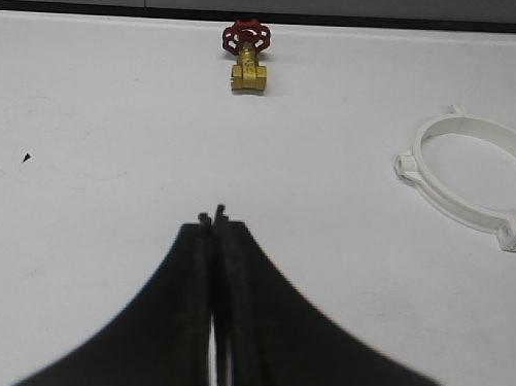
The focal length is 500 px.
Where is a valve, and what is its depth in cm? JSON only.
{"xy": [246, 38], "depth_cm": 53.0}
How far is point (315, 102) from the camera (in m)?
0.508
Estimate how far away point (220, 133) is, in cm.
47.0
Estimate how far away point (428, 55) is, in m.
0.577
